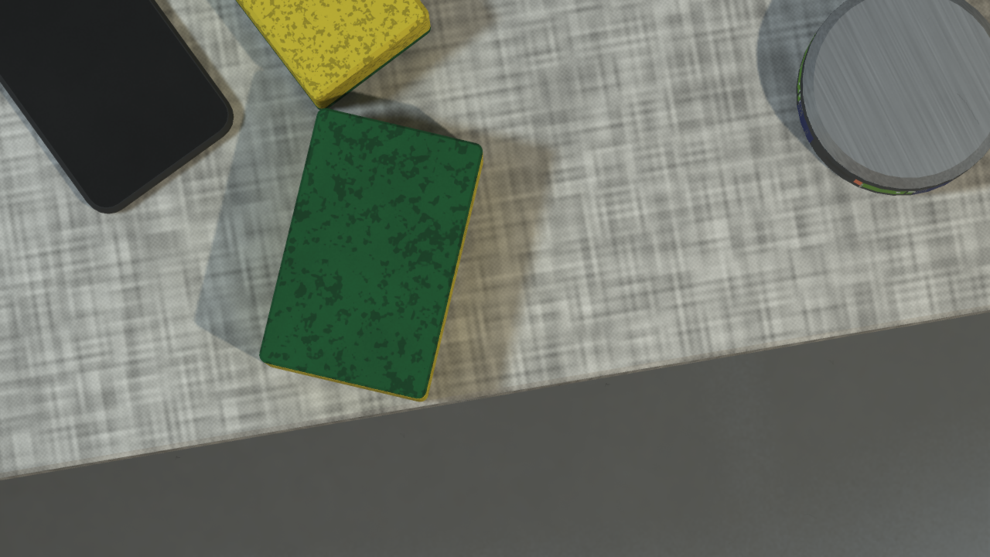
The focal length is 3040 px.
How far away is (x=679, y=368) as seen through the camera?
2.180m

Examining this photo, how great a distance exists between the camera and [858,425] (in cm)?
217.6

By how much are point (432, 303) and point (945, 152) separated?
0.217m

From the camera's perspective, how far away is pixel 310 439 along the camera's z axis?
2.176m

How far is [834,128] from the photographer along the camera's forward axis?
123.4cm

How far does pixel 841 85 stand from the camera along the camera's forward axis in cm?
123.5

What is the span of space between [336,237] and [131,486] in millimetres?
982

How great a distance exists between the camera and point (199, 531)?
2171 mm

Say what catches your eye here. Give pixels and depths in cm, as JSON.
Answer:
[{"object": "can", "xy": [898, 93], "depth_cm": 123.5}]

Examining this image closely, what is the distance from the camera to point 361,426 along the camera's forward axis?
217.7 centimetres

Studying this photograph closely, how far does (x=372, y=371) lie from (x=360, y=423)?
0.959 m

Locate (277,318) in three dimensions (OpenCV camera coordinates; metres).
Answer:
(-0.088, 0.016, 1.223)

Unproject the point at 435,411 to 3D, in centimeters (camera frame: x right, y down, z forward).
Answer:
(-4.3, 9.6, 217.7)

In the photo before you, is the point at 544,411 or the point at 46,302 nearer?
the point at 46,302

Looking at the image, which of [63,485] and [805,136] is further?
[63,485]

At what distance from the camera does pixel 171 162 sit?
49.62 inches

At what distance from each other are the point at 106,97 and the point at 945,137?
0.346 metres

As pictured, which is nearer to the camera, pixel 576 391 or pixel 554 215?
pixel 554 215
